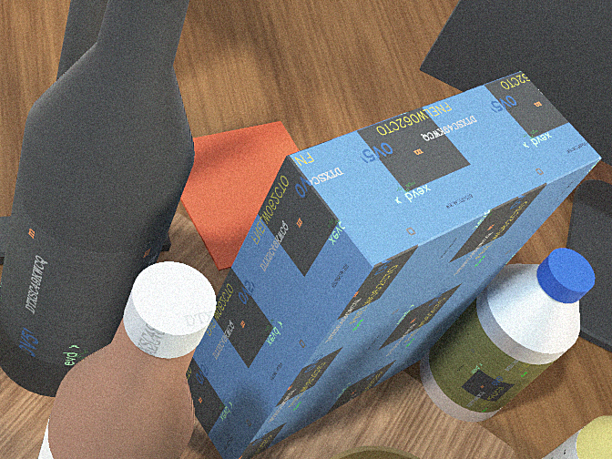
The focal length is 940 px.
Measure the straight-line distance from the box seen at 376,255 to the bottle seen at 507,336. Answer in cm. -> approx 19.5 centimeters
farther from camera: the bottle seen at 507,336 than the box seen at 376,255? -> yes
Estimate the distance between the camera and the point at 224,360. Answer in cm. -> It's about 50.8 centimeters away.
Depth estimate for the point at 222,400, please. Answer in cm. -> I'd say 52.5 centimeters.
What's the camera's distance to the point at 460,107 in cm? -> Approximately 46.1 centimeters.
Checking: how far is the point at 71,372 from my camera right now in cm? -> Maybe 39.3 centimeters.
